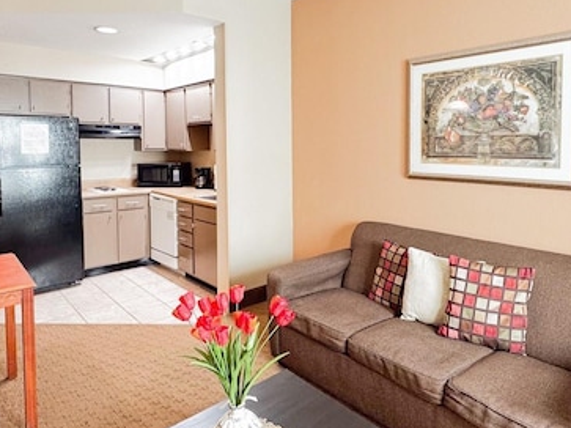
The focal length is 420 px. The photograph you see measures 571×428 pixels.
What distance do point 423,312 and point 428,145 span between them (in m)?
1.04

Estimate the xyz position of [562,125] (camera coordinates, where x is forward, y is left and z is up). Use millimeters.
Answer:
(1999, -1444, 464)

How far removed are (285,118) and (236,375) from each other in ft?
8.84

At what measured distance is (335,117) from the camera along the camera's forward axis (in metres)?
3.27

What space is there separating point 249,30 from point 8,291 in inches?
95.6

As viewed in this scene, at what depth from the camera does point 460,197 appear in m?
2.53

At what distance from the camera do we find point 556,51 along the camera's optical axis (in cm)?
196

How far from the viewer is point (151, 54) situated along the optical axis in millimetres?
4571

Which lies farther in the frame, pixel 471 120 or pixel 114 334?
pixel 114 334

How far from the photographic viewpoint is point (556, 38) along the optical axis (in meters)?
1.95

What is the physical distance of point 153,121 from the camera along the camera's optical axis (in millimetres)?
5137

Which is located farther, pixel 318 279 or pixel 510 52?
pixel 318 279

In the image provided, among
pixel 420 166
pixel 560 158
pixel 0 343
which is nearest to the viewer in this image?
pixel 560 158

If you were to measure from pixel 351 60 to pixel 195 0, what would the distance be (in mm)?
1237

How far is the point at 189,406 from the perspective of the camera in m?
2.46

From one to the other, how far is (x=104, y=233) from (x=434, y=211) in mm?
3464

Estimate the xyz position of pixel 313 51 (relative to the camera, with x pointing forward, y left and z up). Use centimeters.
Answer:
(338, -25, 139)

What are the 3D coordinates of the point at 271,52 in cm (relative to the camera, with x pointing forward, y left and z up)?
(349, 11, 140)

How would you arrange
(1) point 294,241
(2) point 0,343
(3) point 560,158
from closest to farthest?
(3) point 560,158 < (2) point 0,343 < (1) point 294,241

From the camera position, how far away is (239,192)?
3.50m

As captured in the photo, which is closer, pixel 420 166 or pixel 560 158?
pixel 560 158

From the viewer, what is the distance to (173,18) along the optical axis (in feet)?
10.4

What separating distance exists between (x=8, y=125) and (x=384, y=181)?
10.8ft
